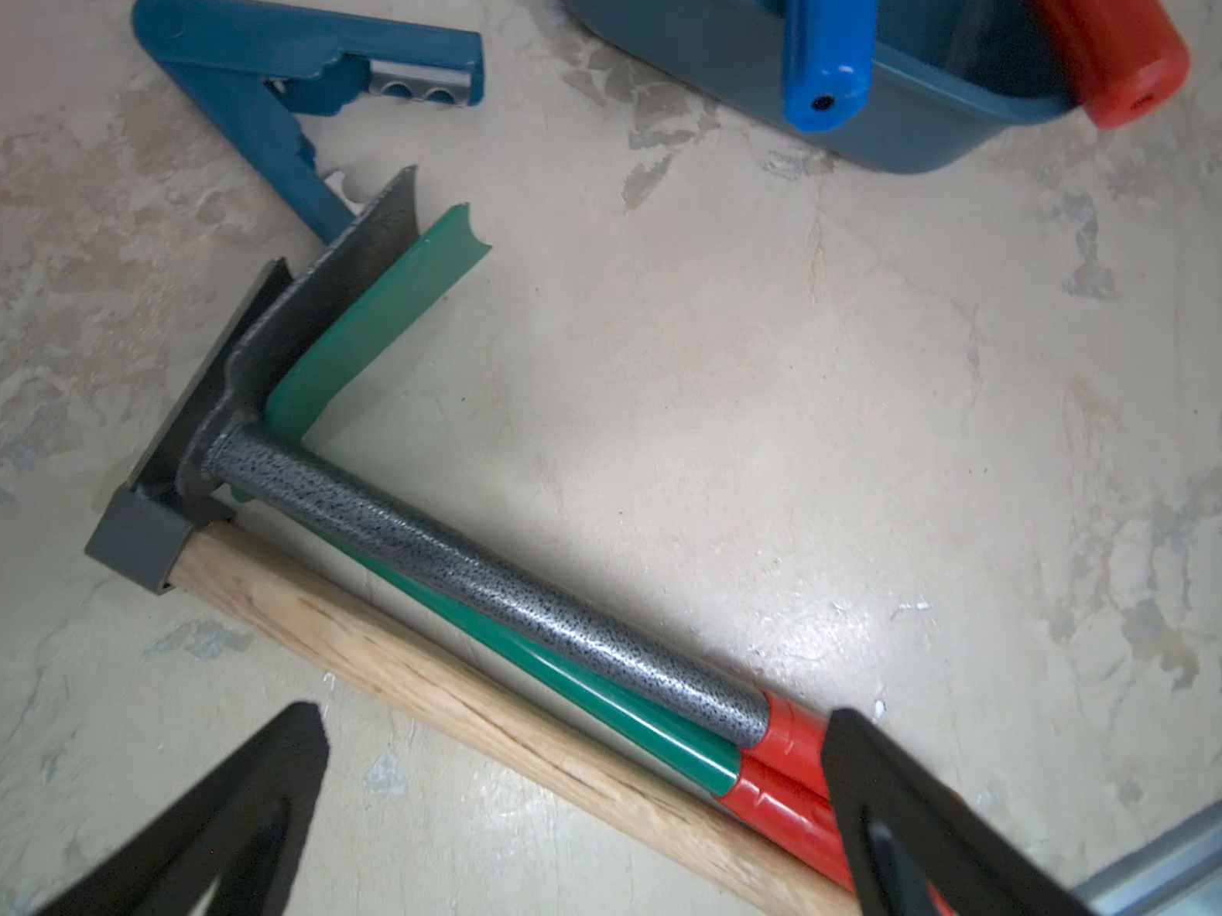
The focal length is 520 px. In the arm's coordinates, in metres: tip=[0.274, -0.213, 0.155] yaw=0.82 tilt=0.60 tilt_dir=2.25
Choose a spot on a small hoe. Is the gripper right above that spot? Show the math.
Small hoe: pixel (487, 582)
Going straight down, the gripper lands at: (556, 619)
Error right in the picture ≈ -0.026 m
Error up in the picture ≈ 0.013 m
Picture right, in the arm's axes = (cos(yaw), sin(yaw)) = (cos(0.82), sin(0.82)) = (0.682, 0.731)
Picture up, in the arm's axes = (-sin(yaw), cos(yaw)) = (-0.731, 0.682)
Move = error right · picture right + error up · picture up = -0.026 · (0.682, 0.731) + 0.013 · (-0.731, 0.682) = (-0.027, -0.010) m
Goal = tip + move = (0.274, -0.213) + (-0.027, -0.010) = (0.247, -0.223) m
Distance to move = √((-0.027)² + (-0.010)²) = 0.029 m
Lined up (within 0.02 m)? 0.029 ≥ 0.02, so no
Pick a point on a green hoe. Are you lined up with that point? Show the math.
Green hoe: pixel (375, 309)
Going straight down, the gripper lands at: (556, 619)
Error right in the picture ≈ -0.067 m
Error up in the picture ≈ 0.106 m
Picture right, in the arm's axes = (cos(yaw), sin(yaw)) = (cos(0.82), sin(0.82)) = (0.682, 0.731)
Picture up, in the arm's axes = (-sin(yaw), cos(yaw)) = (-0.731, 0.682)
Move = error right · picture right + error up · picture up = -0.067 · (0.682, 0.731) + 0.106 · (-0.731, 0.682) = (-0.123, 0.023) m
Goal = tip + move = (0.274, -0.213) + (-0.123, 0.023) = (0.151, -0.190) m
Distance to move = √((-0.123)² + 0.023²) = 0.125 m
Lined up (within 0.02 m)? 0.125 ≥ 0.02, so no
